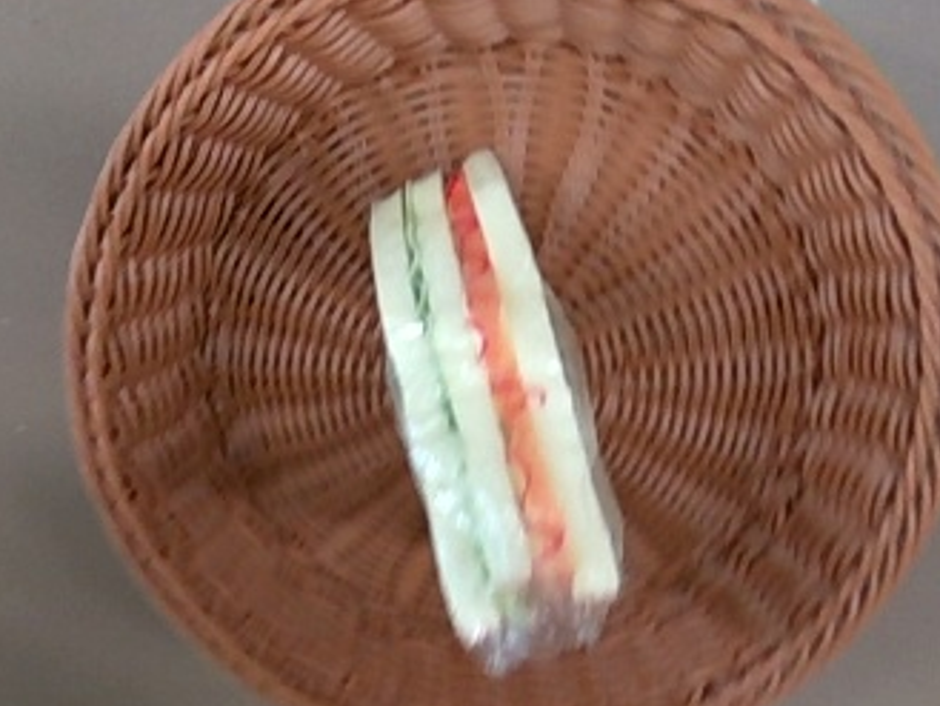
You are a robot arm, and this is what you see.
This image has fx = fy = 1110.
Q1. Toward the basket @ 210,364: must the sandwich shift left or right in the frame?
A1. left

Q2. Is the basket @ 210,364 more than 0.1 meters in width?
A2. yes

